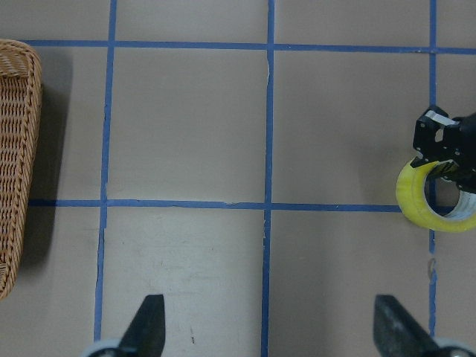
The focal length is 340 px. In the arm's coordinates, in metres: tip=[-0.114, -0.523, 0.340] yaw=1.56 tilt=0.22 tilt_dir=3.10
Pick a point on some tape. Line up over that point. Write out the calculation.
Tape: at (460, 219)
Where the gripper would land: (249, 243)
Error right in the picture ≈ 0.278 m
Error up in the picture ≈ 0.031 m
Picture right, in the arm's axes = (cos(yaw), sin(yaw)) = (cos(1.56), sin(1.56)) = (0.011, 1.000)
Picture up, in the arm's axes = (-sin(yaw), cos(yaw)) = (-1.000, 0.011)
Move = error right * picture right + error up * picture up = 0.278 * (0.011, 1.000) + 0.031 * (-1.000, 0.011) = (-0.028, 0.278) m
New position = tip + move = (-0.114, -0.523) + (-0.028, 0.278) = (-0.142, -0.245) m
Distance to move = sqrt((-0.028)^2 + 0.278^2) = 0.279 m
Lined up before the move (within 0.02 m)? 0.279 >= 0.02, so no
